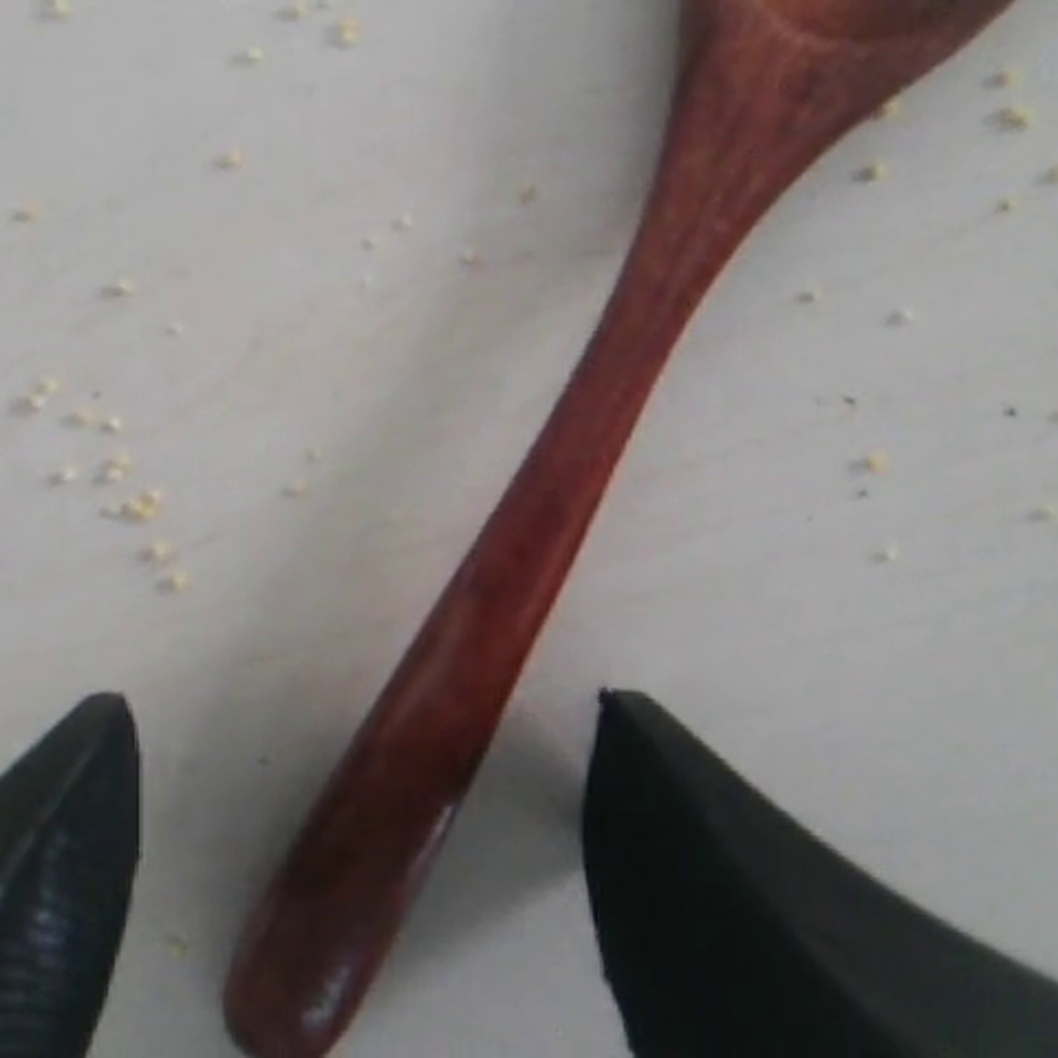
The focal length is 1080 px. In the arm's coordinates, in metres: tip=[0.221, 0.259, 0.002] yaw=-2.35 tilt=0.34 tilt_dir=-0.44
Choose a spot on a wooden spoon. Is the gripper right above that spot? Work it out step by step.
Wooden spoon: at (779, 78)
Spot straight below the gripper: (369, 769)
Offset right in the image: about 0.041 m
Offset up in the image: about 0.076 m
Image right, in the arm's axes = (cos(yaw), sin(yaw)) = (cos(-2.35), sin(-2.35)) = (-0.703, -0.711)
Image up, in the arm's axes = (-sin(yaw), cos(yaw)) = (0.711, -0.703)
Move = offset right * image right + offset up * image up = 0.041 * (-0.703, -0.711) + 0.076 * (0.711, -0.703) = (0.025, -0.083) m
Goal = tip + move = (0.221, 0.259) + (0.025, -0.083) = (0.246, 0.176) m
Distance to move = sqrt(0.025^2 + (-0.083)^2) = 0.087 m
Lined up (within 0.02 m)? 0.087 >= 0.02, so no
